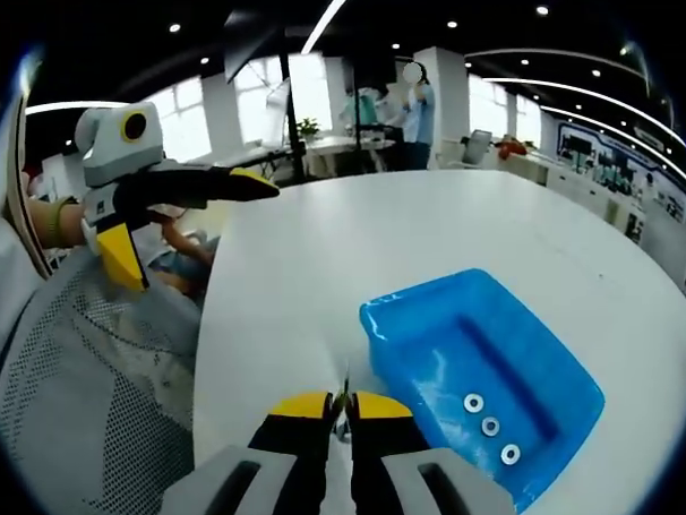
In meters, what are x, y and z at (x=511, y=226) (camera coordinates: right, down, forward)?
(0.329, -0.066, 0.384)

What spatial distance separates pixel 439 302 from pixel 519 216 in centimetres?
41.8

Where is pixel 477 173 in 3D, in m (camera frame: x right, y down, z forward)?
(0.510, -0.329, 0.774)

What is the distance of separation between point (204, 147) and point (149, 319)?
14.271 ft

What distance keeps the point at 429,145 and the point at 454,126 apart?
2124mm

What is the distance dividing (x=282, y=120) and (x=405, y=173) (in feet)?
1.41

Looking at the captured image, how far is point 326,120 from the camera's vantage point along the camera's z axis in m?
3.77

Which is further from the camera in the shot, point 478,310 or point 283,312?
point 283,312

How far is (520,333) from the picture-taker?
14.2cm

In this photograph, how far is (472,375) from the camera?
153 millimetres

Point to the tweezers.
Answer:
(344, 389)

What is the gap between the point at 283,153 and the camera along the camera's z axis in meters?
0.68

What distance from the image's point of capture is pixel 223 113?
3175 mm

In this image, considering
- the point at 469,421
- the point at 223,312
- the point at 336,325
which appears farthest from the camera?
the point at 223,312

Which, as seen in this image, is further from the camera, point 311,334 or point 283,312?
point 283,312

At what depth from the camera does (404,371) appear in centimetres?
12.1

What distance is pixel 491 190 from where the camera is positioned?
0.59 metres

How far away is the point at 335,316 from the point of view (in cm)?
23.0
